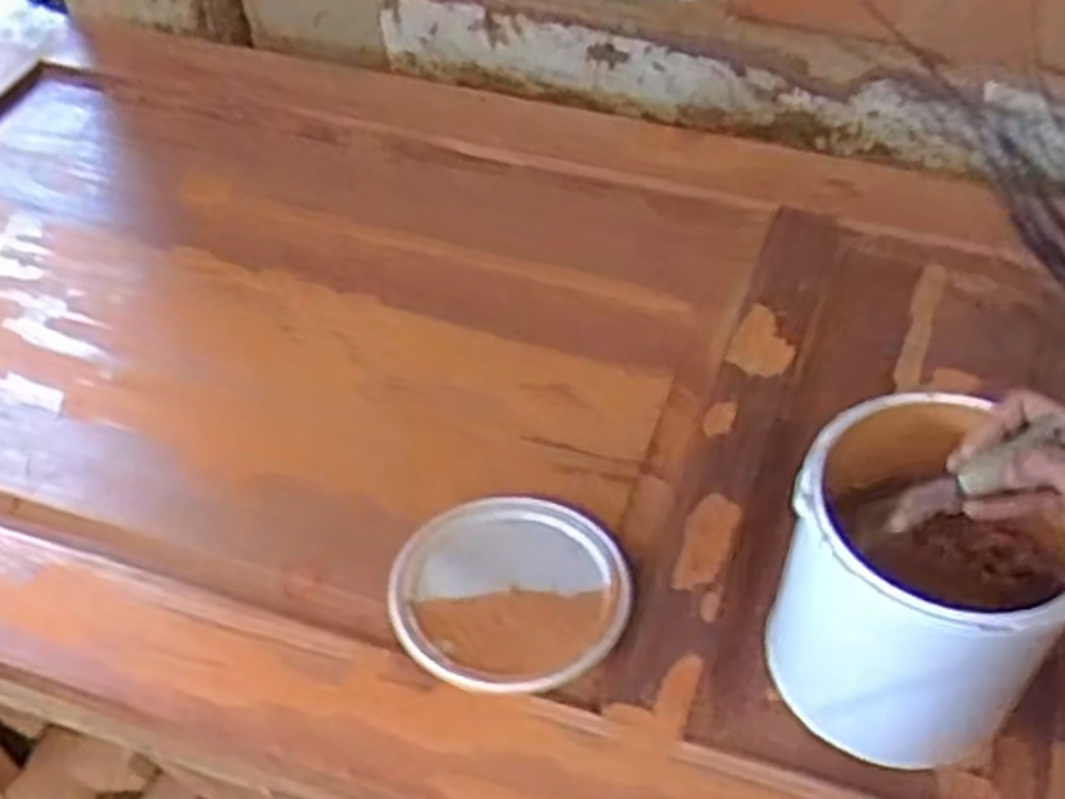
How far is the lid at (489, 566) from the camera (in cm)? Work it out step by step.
Edges: (387, 593), (633, 593)
Actual size ≈ 18.6 cm
Size in pixels = 633 - 387 = 246 px
Focal length ≈ 1100 px
Depth = focal length * actual size / size in pixels = 1100 * 18.6 / 246 = 83.2 cm
